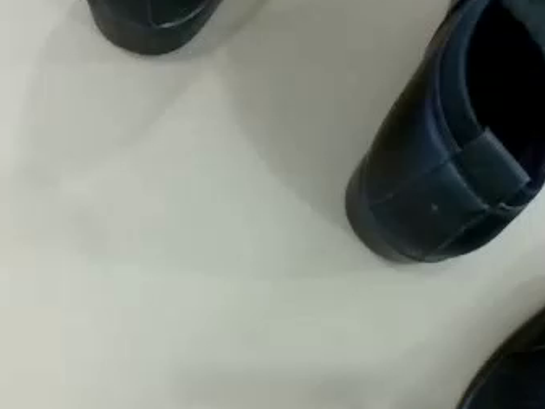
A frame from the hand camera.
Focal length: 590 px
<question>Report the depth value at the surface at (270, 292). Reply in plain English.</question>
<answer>The distance from the camera to the surface at (270, 292) comes out to 26.7 cm.</answer>
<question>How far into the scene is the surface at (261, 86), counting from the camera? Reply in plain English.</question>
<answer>The image puts the surface at (261, 86) at a depth of 29.4 cm.</answer>
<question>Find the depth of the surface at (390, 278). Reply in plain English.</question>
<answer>Looking through the camera, the surface at (390, 278) is about 28.1 cm away.</answer>
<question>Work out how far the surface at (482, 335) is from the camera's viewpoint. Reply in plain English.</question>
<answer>The distance between the lens and the surface at (482, 335) is 28.4 cm.</answer>
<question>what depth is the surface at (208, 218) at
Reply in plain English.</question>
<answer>The distance from the camera to the surface at (208, 218) comes out to 27.1 cm.</answer>
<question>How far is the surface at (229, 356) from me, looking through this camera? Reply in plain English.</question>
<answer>The image puts the surface at (229, 356) at a depth of 25.7 cm.</answer>
